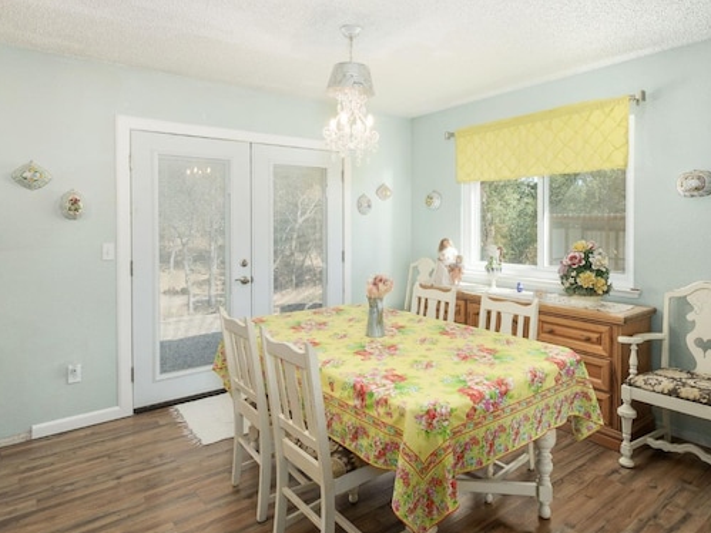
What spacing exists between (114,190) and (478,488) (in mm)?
2974

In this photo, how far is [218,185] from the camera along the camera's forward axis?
3.84m

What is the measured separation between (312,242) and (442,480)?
302 centimetres

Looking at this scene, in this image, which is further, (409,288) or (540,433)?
(409,288)

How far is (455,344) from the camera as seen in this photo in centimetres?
235

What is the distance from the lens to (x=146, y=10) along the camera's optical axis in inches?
100

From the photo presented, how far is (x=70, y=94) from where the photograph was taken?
3.23m

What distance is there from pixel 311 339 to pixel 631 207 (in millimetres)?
2421

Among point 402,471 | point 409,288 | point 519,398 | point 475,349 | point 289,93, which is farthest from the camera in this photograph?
point 409,288

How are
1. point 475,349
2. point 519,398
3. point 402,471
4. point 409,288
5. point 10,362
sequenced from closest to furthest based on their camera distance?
point 402,471 → point 519,398 → point 475,349 → point 10,362 → point 409,288

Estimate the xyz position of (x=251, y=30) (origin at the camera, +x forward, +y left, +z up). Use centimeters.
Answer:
(277, 60, 136)

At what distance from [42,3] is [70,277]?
165 cm

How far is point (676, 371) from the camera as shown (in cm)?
285

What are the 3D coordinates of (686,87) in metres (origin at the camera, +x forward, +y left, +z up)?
(2.94, -2.08, 1.12)

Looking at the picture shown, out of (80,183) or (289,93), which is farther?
(289,93)

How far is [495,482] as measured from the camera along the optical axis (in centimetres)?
209

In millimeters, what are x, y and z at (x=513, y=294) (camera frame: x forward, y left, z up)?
(3826, -1268, -221)

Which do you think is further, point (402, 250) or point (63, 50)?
point (402, 250)

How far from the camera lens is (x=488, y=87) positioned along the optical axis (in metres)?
3.91

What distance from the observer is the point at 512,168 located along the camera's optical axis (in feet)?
12.9

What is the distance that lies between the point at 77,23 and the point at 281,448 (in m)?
2.55

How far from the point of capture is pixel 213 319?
3.90 meters

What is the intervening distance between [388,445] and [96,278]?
8.55 ft
